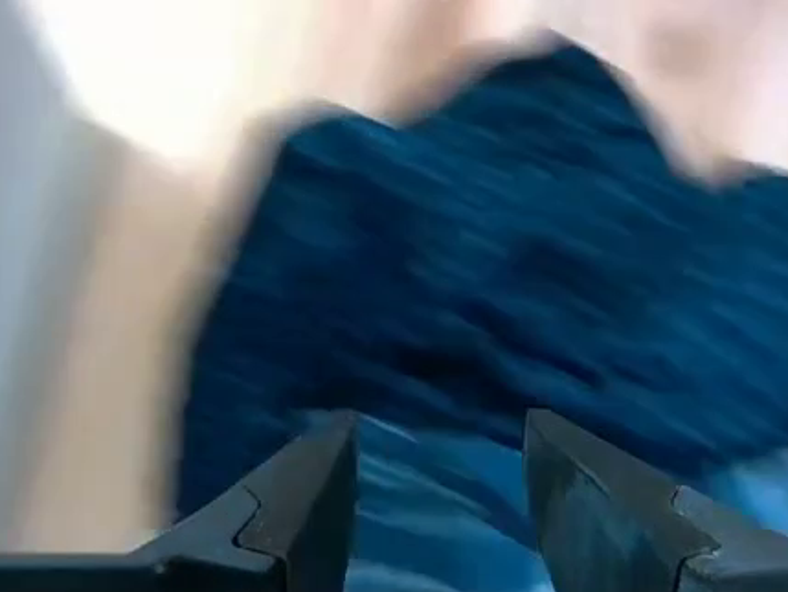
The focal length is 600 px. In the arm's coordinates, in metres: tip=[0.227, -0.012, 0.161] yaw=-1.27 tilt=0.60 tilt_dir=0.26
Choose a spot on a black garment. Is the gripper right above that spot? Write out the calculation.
Black garment: at (489, 267)
Where the gripper would land: (413, 467)
Offset right in the picture ~ 0.034 m
Offset up in the picture ~ 0.086 m
Picture right, in the arm's axes = (cos(yaw), sin(yaw)) = (cos(-1.27), sin(-1.27)) = (0.296, -0.955)
Picture up, in the arm's axes = (-sin(yaw), cos(yaw)) = (0.955, 0.296)
Move = offset right * picture right + offset up * picture up = 0.034 * (0.296, -0.955) + 0.086 * (0.955, 0.296) = (0.092, -0.007) m
Goal = tip + move = (0.227, -0.012) + (0.092, -0.007) = (0.319, -0.019) m
Length of the move = sqrt(0.092**2 + (-0.007)**2) = 0.092 m
Lined up (within 0.02 m)? 0.092 >= 0.02, so no
